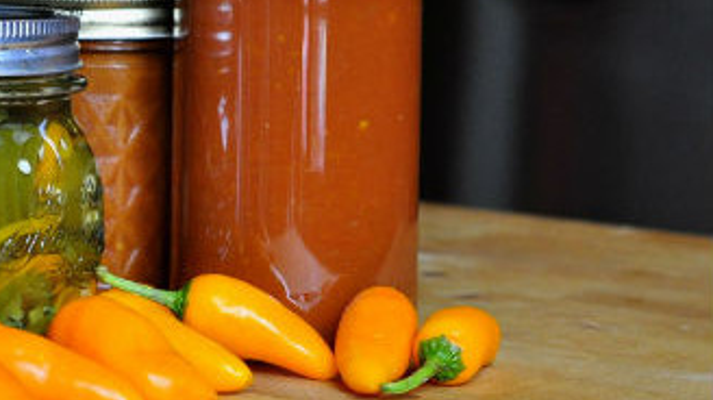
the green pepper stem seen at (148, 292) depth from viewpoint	96.0 cm
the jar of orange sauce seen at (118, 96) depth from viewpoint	102.9 cm
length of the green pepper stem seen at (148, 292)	3.1 cm
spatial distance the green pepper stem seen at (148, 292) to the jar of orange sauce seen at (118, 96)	9.4 cm
